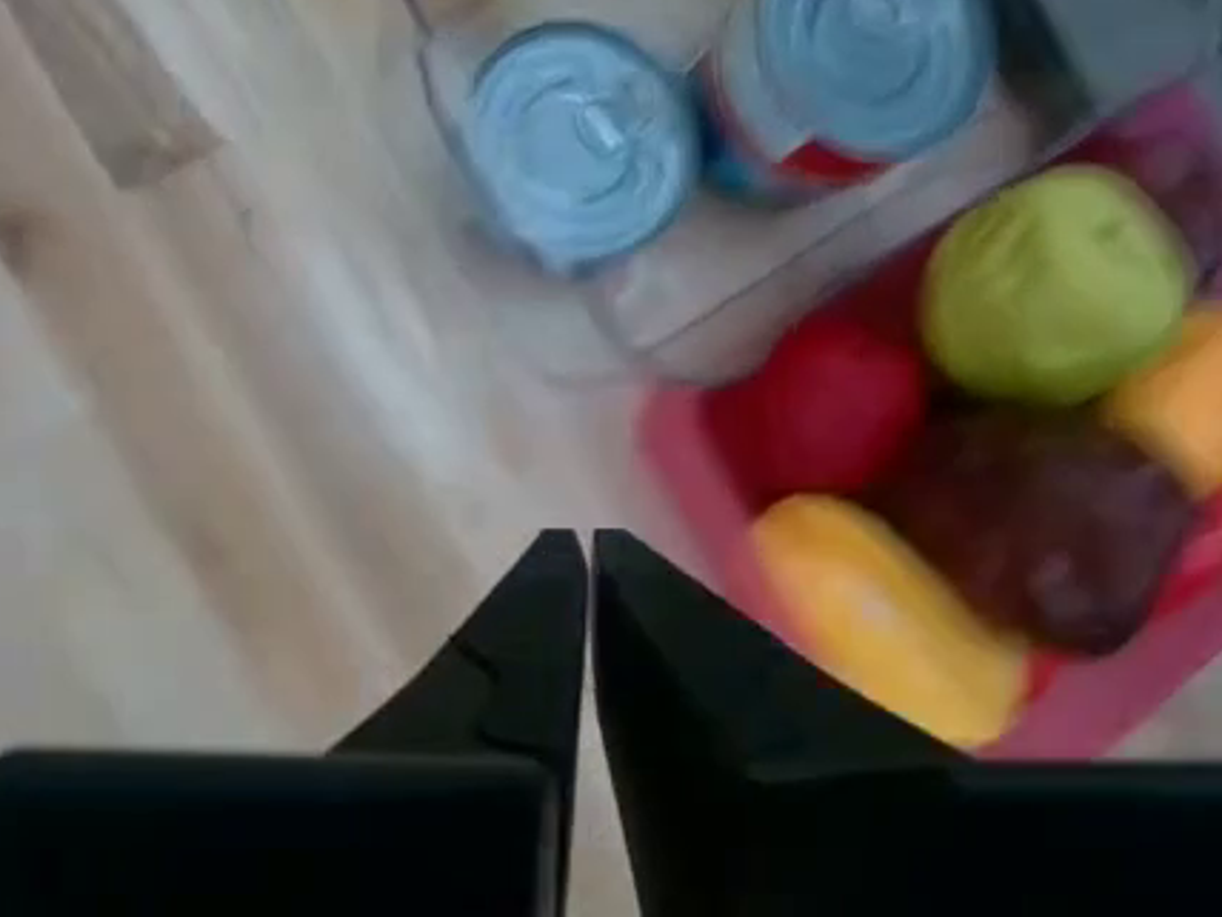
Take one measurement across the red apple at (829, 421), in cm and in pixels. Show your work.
Real span: about 5.5 cm
Edges: (774, 351), (875, 479)
Span in the image = sqrt((875 - 774)^2 + (479 - 351)^2) = 163 px
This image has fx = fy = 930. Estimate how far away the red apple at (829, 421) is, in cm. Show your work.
Distance from the camera = focal length * real span / span in the image = 930 * 5.5 / 163 = 31.4 cm
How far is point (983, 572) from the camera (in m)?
0.274
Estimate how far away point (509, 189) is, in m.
0.315
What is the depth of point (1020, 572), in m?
0.267
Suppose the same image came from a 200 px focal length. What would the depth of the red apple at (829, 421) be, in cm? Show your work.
Distance from the camera = focal length * real span / span in the image = 200 * 5.5 / 163 = 6.7 cm
